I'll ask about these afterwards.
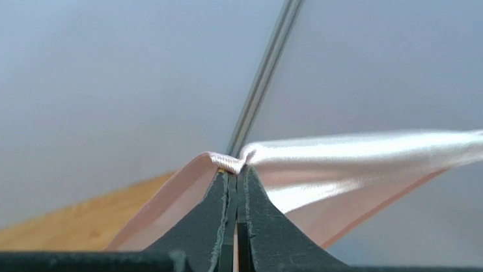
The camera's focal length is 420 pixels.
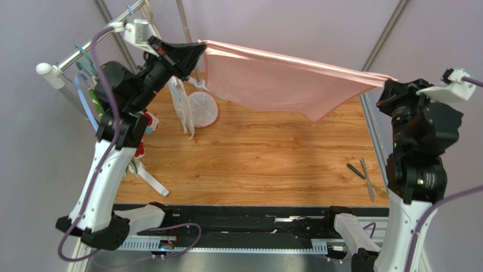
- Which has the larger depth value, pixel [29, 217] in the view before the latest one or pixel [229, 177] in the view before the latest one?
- pixel [29, 217] in the view before the latest one
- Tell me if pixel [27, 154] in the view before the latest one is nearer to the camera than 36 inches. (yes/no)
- yes
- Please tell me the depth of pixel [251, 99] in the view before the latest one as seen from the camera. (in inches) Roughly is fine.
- 42 inches
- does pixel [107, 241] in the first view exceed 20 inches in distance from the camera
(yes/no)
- yes
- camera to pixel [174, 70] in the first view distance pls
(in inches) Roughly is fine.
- 32 inches
